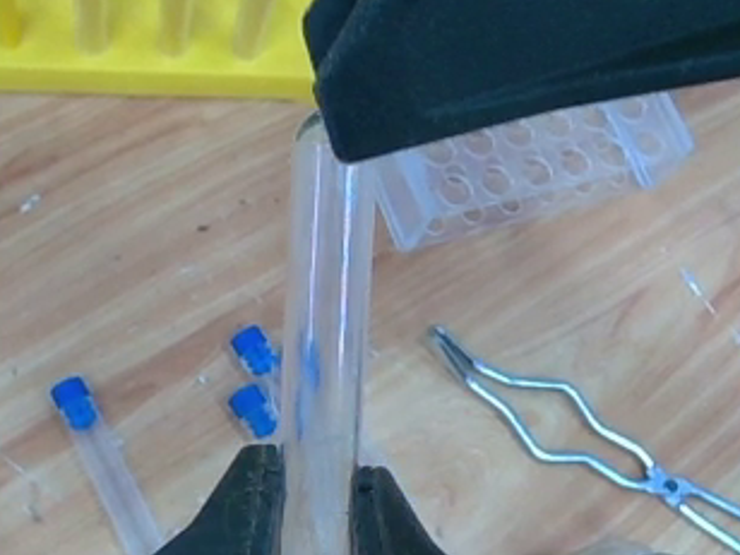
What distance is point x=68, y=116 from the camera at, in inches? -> About 15.3 in
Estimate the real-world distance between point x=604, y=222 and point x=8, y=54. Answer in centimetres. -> About 26.5 cm
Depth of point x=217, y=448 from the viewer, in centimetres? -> About 34.7 cm
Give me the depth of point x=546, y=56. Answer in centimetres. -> About 11.9 cm
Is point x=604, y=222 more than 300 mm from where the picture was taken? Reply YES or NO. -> YES
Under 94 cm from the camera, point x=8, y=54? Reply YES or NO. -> YES
